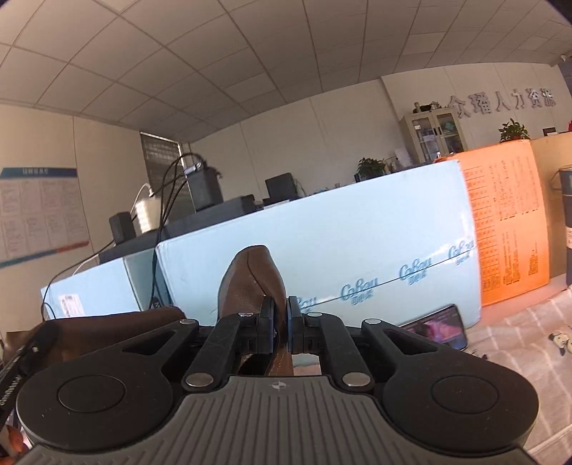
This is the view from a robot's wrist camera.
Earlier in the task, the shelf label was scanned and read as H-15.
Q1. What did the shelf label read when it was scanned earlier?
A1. H-15

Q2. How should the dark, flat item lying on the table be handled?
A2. Grip it lightly by its edges and avoid pressing on its flat face, in case it is fragile.

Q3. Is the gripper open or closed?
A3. The gripper looks closed, with its fingertips almost together.

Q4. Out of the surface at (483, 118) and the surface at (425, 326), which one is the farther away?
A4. Farther: the surface at (483, 118)

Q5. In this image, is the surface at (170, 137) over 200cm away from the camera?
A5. yes

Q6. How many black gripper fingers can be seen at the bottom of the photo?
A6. Two black gripper fingers can be seen.

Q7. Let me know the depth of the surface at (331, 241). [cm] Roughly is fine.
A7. It's roughly 31cm from the lens.

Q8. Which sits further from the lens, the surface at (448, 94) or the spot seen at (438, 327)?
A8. The more distant is the surface at (448, 94).

